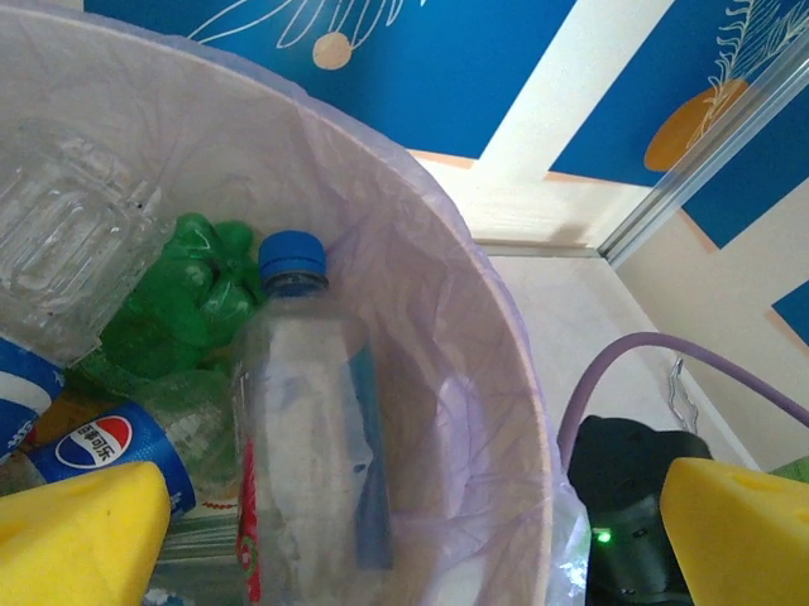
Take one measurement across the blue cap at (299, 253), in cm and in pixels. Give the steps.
Physical span ≈ 2.9 cm
Endpoints: (259, 257), (324, 251)
Span in the image = sqrt((324 - 259)^2 + (257 - 251)^2) = 65 px
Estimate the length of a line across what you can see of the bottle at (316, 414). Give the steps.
Physical span ≈ 5.0 cm
Endpoints: (240, 421), (378, 410)
Span in the image = sqrt((378 - 240)^2 + (421 - 410)^2) = 138 px
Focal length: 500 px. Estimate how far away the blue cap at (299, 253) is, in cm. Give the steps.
Depth = focal length * physical span / span in the image = 500 * 2.9 / 65 = 22.3 cm
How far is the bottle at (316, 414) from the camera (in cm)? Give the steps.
Depth = focal length * physical span / span in the image = 500 * 5.0 / 138 = 18.1 cm
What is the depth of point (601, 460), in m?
0.221
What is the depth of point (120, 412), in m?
0.209
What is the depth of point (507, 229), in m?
0.765
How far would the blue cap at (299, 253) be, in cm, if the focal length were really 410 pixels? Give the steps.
Depth = focal length * physical span / span in the image = 410 * 2.9 / 65 = 18.3 cm
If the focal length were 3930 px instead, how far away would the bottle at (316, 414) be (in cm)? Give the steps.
Depth = focal length * physical span / span in the image = 3930 * 5.0 / 138 = 142.4 cm
